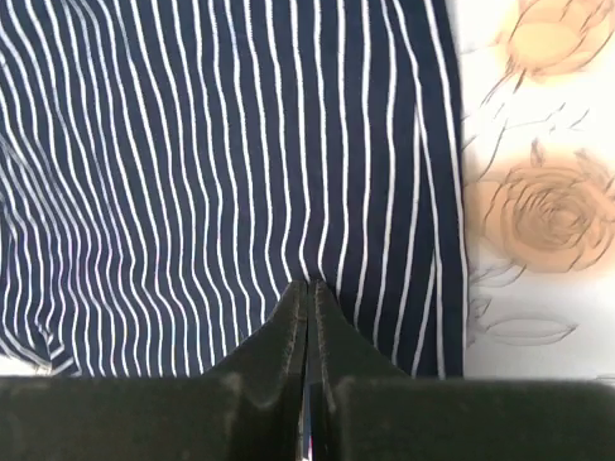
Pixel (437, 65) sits 11.7 centimeters from the camera.
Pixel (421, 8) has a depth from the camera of 11.4 centimeters.
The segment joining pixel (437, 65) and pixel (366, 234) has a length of 4.8 centimeters.
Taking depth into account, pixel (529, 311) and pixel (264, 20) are 10.3 centimeters apart.
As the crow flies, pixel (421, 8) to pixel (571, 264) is 7.0 centimeters.
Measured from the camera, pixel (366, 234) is 13.9 centimeters away.
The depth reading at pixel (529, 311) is 12.7 centimeters.
